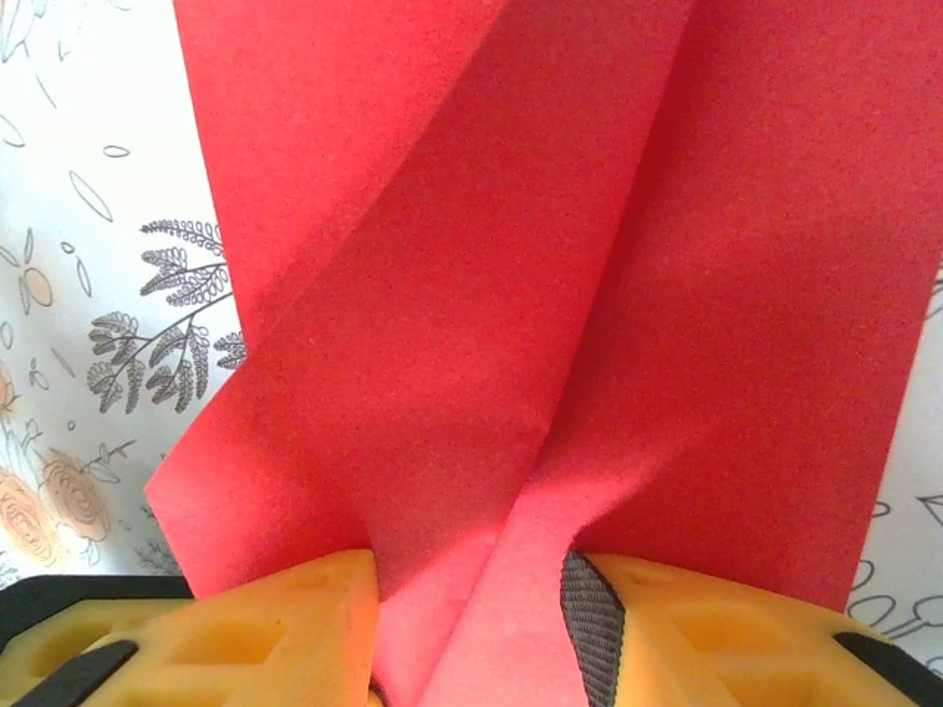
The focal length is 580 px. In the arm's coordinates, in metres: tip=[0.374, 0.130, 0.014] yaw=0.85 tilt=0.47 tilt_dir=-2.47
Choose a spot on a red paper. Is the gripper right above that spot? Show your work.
Red paper: at (607, 305)
Spot straight below the gripper: (489, 563)
Offset right in the picture ≈ 0.017 m
Offset up in the picture ≈ 0.046 m
Picture right, in the arm's axes = (cos(yaw), sin(yaw)) = (cos(0.85), sin(0.85)) = (0.660, 0.751)
Picture up, in the arm's axes = (-sin(yaw), cos(yaw)) = (-0.751, 0.660)
Move = offset right · picture right + offset up · picture up = 0.017 · (0.660, 0.751) + 0.046 · (-0.751, 0.660) = (-0.023, 0.043) m
Goal = tip + move = (0.374, 0.130) + (-0.023, 0.043) = (0.351, 0.173) m
Distance to move = √((-0.023)² + 0.043²) = 0.049 m
Lined up (within 0.02 m)? 0.049 ≥ 0.02, so no
